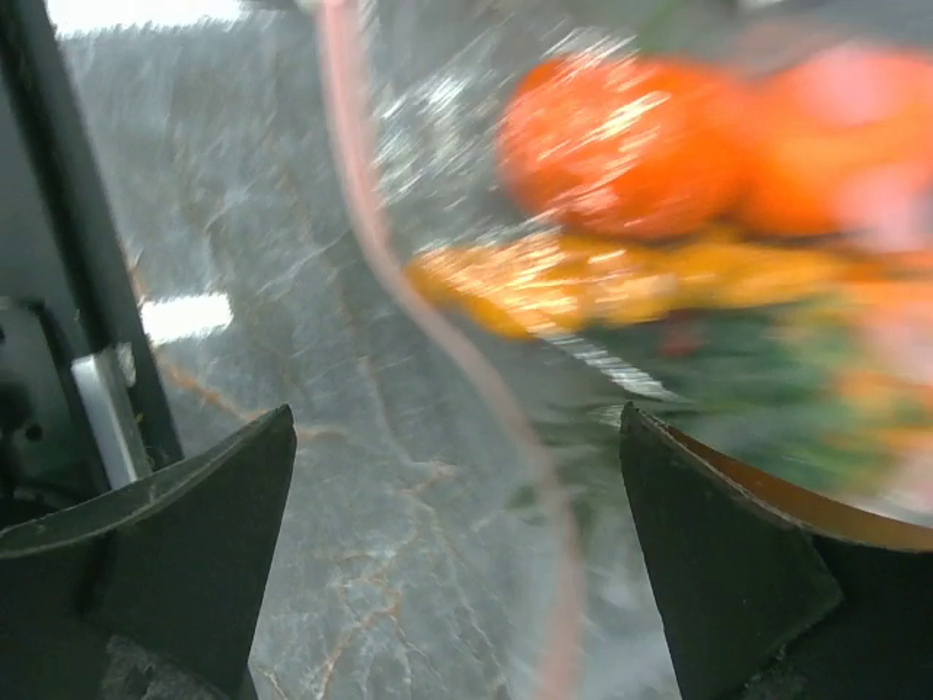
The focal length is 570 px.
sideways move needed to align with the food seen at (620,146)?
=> right by 53 mm
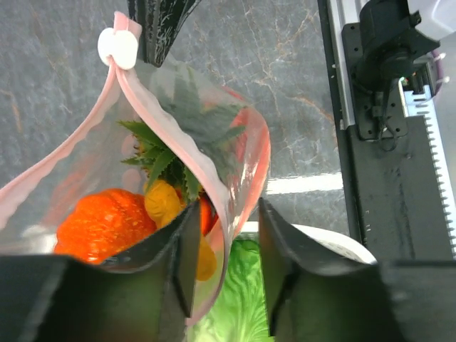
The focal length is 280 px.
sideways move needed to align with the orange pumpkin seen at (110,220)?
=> left by 82 mm
